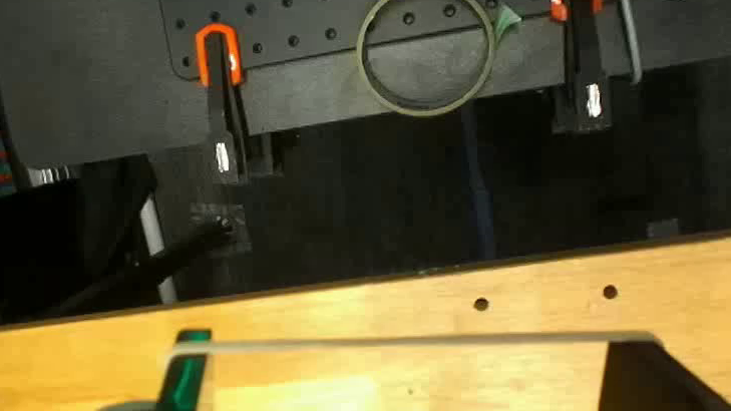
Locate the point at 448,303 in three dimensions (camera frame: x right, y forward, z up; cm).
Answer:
(5.6, 50.8, -6.7)

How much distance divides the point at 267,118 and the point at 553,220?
0.88 meters

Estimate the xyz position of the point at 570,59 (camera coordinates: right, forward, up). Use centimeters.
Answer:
(13.3, 51.6, 9.6)

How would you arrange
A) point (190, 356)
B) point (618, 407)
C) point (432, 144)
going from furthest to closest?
point (432, 144) → point (618, 407) → point (190, 356)

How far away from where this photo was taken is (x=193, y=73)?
567mm

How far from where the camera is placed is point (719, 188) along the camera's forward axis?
4.277 ft

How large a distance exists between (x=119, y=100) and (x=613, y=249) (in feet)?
1.27

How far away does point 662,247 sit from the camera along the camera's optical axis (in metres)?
0.48

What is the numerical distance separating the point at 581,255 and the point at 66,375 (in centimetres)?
39.5

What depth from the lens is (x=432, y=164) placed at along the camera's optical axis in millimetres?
1349

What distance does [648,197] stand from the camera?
1319 mm

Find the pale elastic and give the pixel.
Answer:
(409, 343)

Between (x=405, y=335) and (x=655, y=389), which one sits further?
(x=405, y=335)

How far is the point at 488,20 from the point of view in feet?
1.72

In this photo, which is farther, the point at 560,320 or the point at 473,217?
the point at 473,217

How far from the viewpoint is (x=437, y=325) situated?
51.3 cm

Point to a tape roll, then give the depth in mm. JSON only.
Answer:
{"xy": [427, 47], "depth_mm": 544}

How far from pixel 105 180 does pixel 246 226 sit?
1.010ft

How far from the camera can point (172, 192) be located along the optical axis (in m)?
1.42
